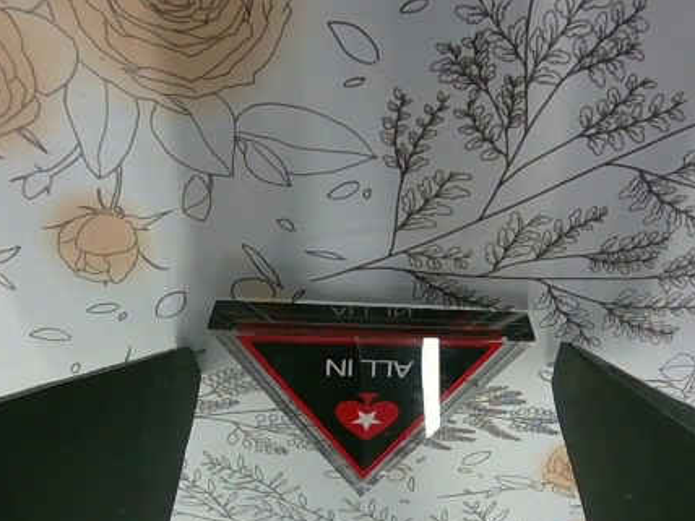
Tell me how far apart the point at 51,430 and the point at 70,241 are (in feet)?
0.172

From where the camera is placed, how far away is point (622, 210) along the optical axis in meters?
0.127

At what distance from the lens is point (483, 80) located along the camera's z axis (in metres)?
0.112

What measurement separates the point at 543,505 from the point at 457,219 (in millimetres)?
110

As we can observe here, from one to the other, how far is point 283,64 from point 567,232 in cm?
6.6

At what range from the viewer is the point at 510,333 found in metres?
0.140

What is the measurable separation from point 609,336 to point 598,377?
0.110ft

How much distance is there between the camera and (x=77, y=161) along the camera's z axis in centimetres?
12.3

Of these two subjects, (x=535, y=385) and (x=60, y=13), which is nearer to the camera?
(x=60, y=13)

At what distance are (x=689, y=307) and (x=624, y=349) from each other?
0.059 ft

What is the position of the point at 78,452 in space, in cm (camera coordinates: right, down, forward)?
(-3.9, 2.8, 9.2)

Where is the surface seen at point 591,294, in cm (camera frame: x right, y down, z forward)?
(5.5, 0.8, 14.0)

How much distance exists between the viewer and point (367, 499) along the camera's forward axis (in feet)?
0.617

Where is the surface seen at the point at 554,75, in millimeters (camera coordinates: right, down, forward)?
(36, -32, 111)

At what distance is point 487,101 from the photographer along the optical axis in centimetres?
11.4

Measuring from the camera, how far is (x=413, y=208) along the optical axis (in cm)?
12.7

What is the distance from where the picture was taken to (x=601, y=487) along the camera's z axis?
114mm

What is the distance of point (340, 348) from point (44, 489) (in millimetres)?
69

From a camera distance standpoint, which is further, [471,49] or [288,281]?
[288,281]

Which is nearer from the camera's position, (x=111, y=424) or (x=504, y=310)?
(x=111, y=424)

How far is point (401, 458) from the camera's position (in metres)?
0.167
